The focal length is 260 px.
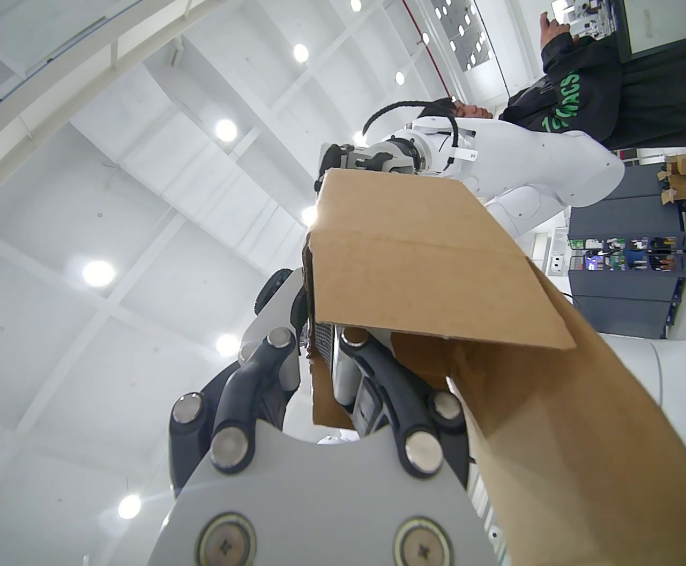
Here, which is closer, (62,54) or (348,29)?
(62,54)

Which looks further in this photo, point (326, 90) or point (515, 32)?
point (515, 32)

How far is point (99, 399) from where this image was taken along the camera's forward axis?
258.3cm

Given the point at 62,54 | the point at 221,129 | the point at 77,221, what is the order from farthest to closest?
the point at 221,129 → the point at 77,221 → the point at 62,54

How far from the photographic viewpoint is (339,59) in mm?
4038

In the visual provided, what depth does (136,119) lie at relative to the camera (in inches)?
90.34

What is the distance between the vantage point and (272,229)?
3.32 metres

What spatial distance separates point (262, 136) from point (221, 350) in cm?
284.9

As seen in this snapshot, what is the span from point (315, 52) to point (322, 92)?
23.04 inches

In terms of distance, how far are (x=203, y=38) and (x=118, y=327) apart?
132.94 inches

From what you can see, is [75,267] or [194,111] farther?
[194,111]

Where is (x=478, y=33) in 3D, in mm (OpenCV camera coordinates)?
(3217, -5223, 4930)

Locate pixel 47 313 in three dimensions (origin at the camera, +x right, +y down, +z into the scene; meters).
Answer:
(-2.593, 0.325, 2.269)

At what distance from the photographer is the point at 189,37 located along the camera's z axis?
266.9 cm

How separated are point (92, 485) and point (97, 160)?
11.251 ft

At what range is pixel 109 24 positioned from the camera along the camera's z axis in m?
1.86

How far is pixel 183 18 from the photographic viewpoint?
7.695 feet

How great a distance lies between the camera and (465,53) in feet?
17.45

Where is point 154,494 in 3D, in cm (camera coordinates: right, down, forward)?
(-205.3, 256.6, 291.4)

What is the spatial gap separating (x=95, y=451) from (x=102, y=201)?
2620 millimetres

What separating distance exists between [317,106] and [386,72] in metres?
2.02

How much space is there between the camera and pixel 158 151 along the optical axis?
244.0cm

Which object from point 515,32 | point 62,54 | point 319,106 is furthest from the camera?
point 515,32
